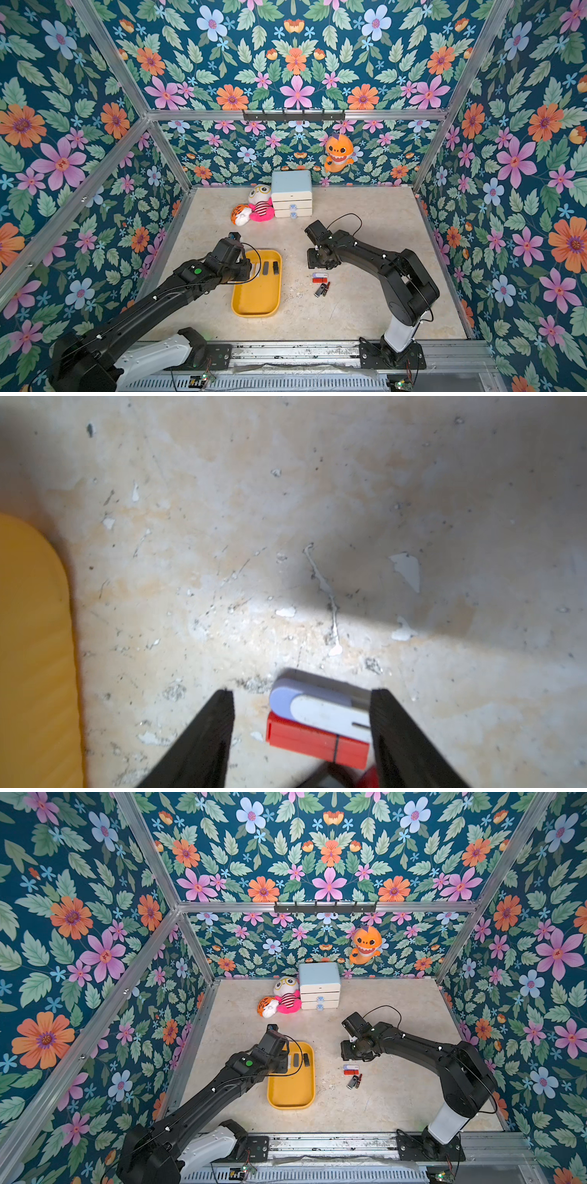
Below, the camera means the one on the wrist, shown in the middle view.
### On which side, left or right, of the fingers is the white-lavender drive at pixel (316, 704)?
right

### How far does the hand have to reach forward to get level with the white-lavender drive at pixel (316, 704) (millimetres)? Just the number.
27

